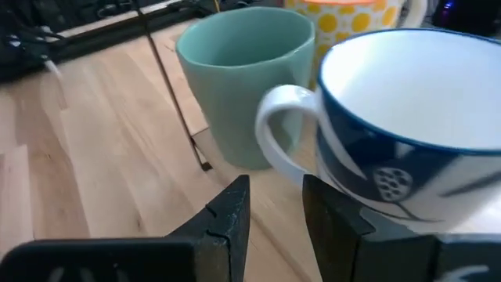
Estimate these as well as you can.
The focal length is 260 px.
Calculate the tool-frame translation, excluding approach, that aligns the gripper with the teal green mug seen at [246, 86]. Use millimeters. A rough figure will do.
left by 15 millimetres; up by 35 millimetres
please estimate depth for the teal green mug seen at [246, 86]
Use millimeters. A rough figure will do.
141 millimetres
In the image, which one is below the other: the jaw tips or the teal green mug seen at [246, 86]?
the jaw tips
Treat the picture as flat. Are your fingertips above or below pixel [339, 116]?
below
